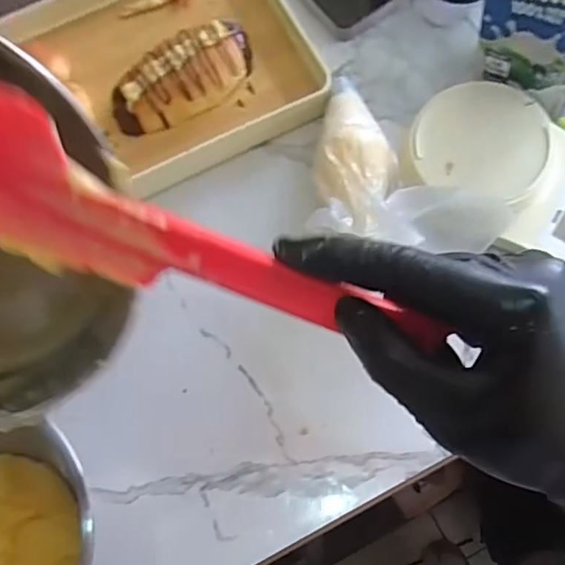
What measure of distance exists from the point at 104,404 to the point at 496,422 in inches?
15.99

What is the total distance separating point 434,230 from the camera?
46.4 cm

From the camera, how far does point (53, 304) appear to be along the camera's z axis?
1.249 ft

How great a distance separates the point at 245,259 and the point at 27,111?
77 mm

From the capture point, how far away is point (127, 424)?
51.2 cm

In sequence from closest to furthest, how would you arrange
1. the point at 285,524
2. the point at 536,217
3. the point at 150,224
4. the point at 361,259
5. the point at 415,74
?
the point at 361,259
the point at 150,224
the point at 285,524
the point at 536,217
the point at 415,74

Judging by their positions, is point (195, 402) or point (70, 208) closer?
point (70, 208)

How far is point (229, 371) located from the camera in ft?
1.693

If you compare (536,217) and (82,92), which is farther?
(82,92)

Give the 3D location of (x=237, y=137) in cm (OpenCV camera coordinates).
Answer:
(-3.4, -12.3, 60.5)

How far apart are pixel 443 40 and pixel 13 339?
1.606 feet

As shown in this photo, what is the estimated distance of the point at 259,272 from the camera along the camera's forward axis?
0.213m

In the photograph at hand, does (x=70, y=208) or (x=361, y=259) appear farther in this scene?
(x=70, y=208)

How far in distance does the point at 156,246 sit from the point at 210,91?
0.434 metres

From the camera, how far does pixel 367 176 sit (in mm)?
510

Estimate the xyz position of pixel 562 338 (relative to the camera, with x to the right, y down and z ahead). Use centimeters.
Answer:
(8.8, 1.8, 16.9)

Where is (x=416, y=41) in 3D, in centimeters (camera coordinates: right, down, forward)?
(14.1, -22.7, 63.7)

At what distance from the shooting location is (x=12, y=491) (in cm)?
46.4

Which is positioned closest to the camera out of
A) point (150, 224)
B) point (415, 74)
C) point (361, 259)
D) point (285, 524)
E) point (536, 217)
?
point (361, 259)

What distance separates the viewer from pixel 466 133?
534mm

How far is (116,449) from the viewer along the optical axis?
0.503 meters

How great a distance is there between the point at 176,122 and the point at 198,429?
29.8 centimetres

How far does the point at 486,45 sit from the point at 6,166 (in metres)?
0.450
